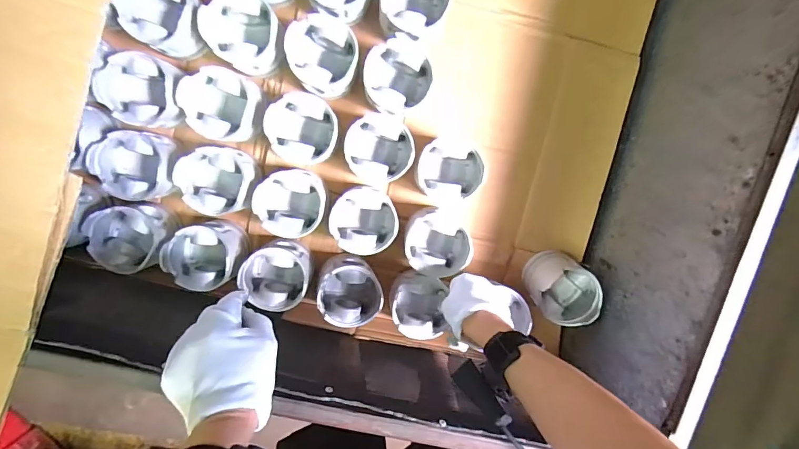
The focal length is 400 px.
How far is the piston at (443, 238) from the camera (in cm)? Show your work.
Opposite edges: (438, 207), (439, 278)
Real span ≈ 10.5 cm
Apparent span = √((439 − 438)² + (278 − 207)²) = 71 px
Distance = focal length × real span ÷ apparent span = 400 × 10.5 ÷ 71 = 59.2 cm
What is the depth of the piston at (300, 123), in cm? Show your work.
Opposite edges: (262, 128), (338, 128)
Real span ≈ 10.8 cm
Apparent span = 338 − 262 = 76 px
Distance = focal length × real span ÷ apparent span = 400 × 10.8 ÷ 76 = 56.8 cm
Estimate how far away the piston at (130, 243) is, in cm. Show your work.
Opposite edges: (81, 227), (177, 227)
Real span ≈ 14.0 cm
Apparent span = 177 − 81 = 96 px
Distance = focal length × real span ÷ apparent span = 400 × 14.0 ÷ 96 = 58.3 cm
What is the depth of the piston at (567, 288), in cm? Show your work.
Opposite edges: (525, 287), (601, 287)
Real span ≈ 11.9 cm
Apparent span = 601 − 525 = 76 px
Distance = focal length × real span ÷ apparent span = 400 × 11.9 ÷ 76 = 62.6 cm
